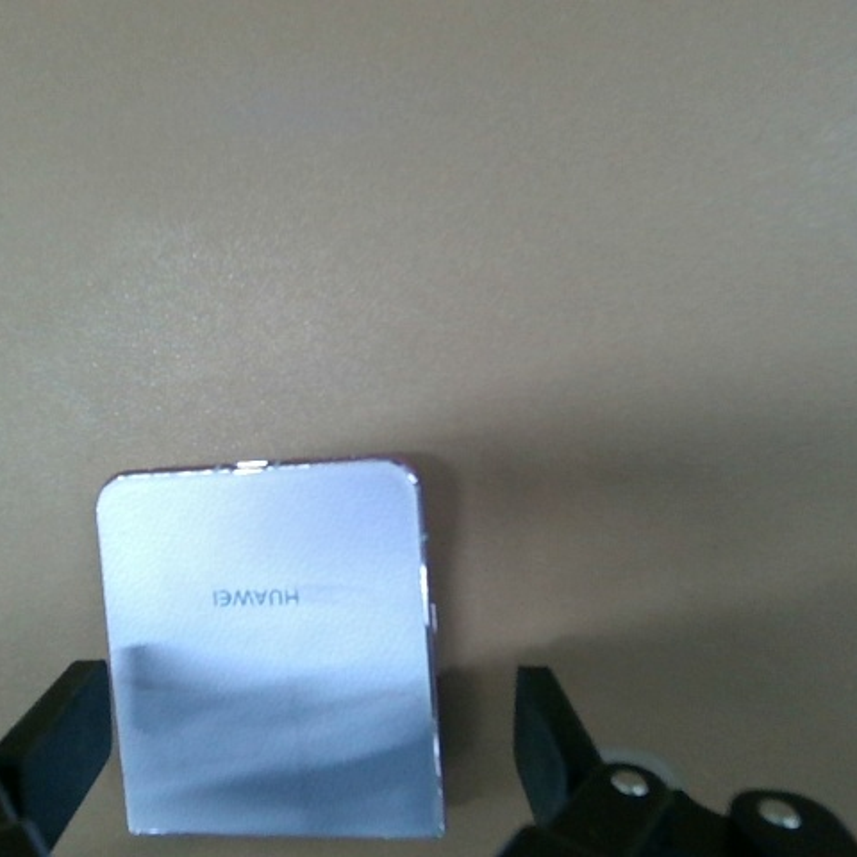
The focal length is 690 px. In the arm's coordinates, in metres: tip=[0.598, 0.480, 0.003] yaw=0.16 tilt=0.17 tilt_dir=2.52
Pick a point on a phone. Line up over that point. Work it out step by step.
Phone: pixel (265, 607)
Where the gripper would land: (319, 682)
Gap right in the picture ≈ -0.010 m
Gap up in the picture ≈ 0.020 m
Picture right, in the arm's axes = (cos(yaw), sin(yaw)) = (cos(0.16), sin(0.16)) = (0.987, 0.159)
Picture up, in the arm's axes = (-sin(yaw), cos(yaw)) = (-0.159, 0.987)
Move = gap right × picture right + gap up × picture up = -0.010 × (0.987, 0.159) + 0.020 × (-0.159, 0.987) = (-0.013, 0.018) m
New position = tip + move = (0.598, 0.480) + (-0.013, 0.018) = (0.585, 0.498) m
Distance to move = √((-0.013)² + 0.018²) = 0.022 m
Lined up to begin with (within 0.02 m)? 0.022 ≥ 0.02, so no
